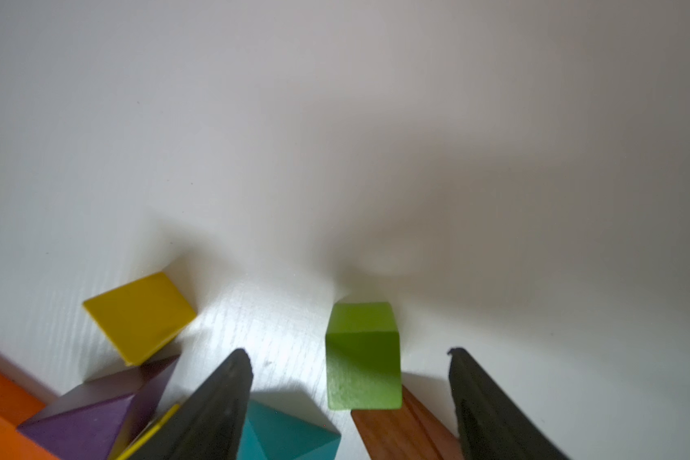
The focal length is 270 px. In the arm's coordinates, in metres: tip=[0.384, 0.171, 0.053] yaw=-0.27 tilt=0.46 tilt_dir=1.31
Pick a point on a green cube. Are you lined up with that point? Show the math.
Green cube: pixel (362, 334)
Going straight down, the gripper lands at: (345, 343)
Error right in the image ≈ 0.006 m
Error up in the image ≈ 0.004 m
Image right, in the arm's axes = (cos(yaw), sin(yaw)) = (cos(-0.27), sin(-0.27)) = (0.964, -0.267)
Image up, in the arm's axes = (-sin(yaw), cos(yaw)) = (0.267, 0.964)
Move = error right * image right + error up * image up = 0.006 * (0.964, -0.267) + 0.004 * (0.267, 0.964) = (0.007, 0.002) m
Goal = tip + move = (0.384, 0.171) + (0.007, 0.002) = (0.391, 0.173) m
Distance to move = sqrt(0.007^2 + 0.002^2) = 0.007 m
Lined up (within 0.02 m)? 0.007 < 0.02, so yes
